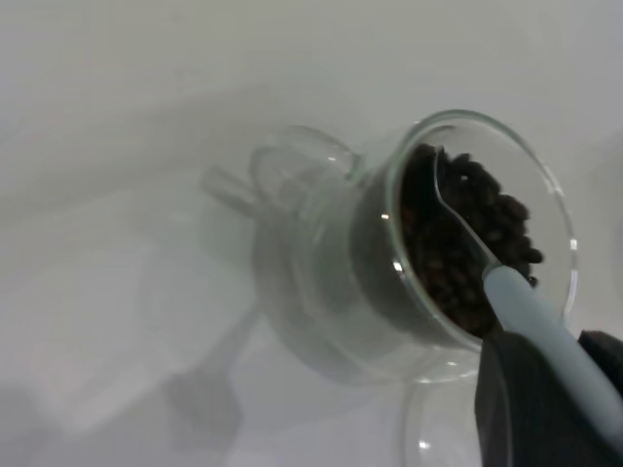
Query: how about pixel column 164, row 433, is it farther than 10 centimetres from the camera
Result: Yep
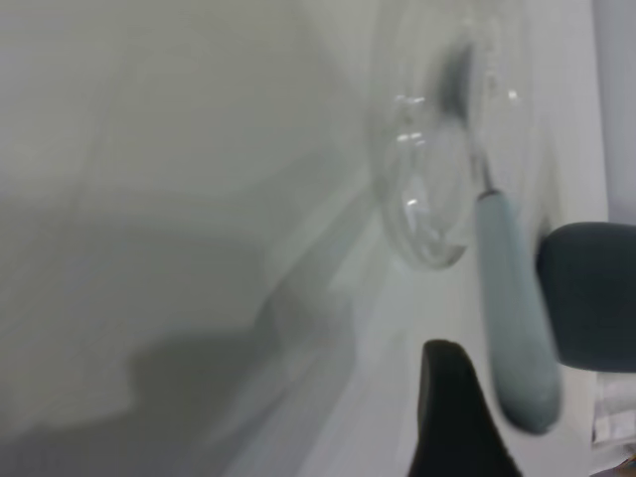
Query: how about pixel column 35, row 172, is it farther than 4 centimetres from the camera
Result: Yep
